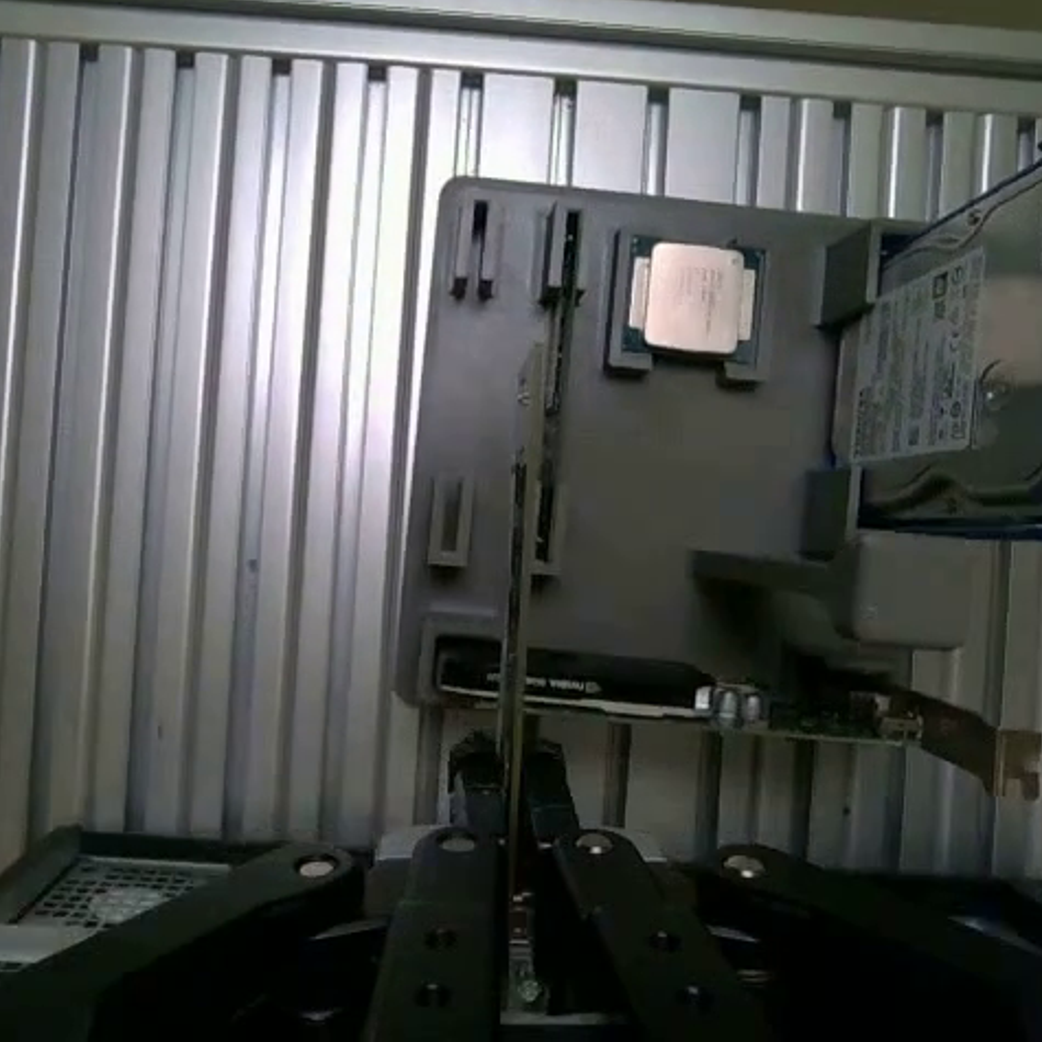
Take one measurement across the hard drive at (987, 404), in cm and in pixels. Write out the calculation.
Real size ≈ 10.1 cm
Edge pixels: (987, 194), (987, 527)
Size in the image = 527 - 194 = 333 px
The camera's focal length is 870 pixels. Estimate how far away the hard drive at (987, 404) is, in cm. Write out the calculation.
Depth = focal length · real size / size in the image = 870 · 10.1 / 333 = 26.4 cm
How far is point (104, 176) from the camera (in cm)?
35.4
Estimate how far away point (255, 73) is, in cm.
35.6
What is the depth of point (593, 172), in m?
0.358
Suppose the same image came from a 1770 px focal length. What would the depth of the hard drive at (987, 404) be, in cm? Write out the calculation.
Depth = focal length · real size / size in the image = 1770 · 10.1 / 333 = 53.7 cm
